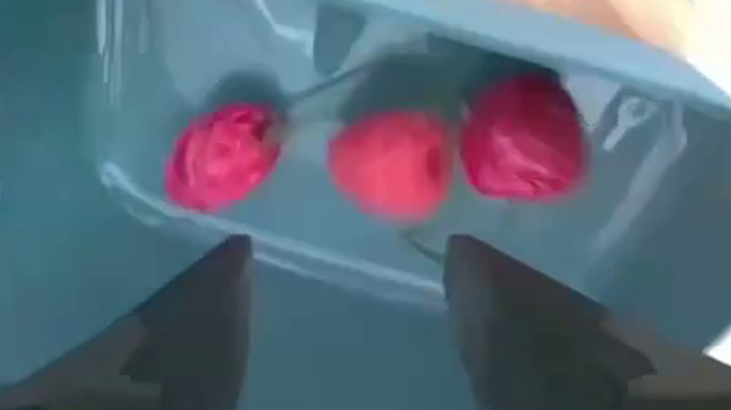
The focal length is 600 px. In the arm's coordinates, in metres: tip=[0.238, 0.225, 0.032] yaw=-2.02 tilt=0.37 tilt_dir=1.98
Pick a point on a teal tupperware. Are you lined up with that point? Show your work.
Teal tupperware: at (327, 132)
Spot straight below the gripper: (379, 166)
Gap right in the picture ≈ -0.014 m
Gap up in the picture ≈ -0.002 m
Picture right, in the arm's axes = (cos(yaw), sin(yaw)) = (cos(-2.02), sin(-2.02)) = (-0.434, -0.901)
Picture up, in the arm's axes = (-sin(yaw), cos(yaw)) = (0.901, -0.434)
Move = gap right · picture right + gap up · picture up = -0.014 · (-0.434, -0.901) + (-0.002) · (0.901, -0.434) = (0.004, 0.013) m
Target = tip + move = (0.238, 0.225) + (0.004, 0.013) = (0.242, 0.238) m
Distance to move = √(0.004² + 0.013²) = 0.014 m
Lined up (within 0.02 m)? 0.014 < 0.02, so yes
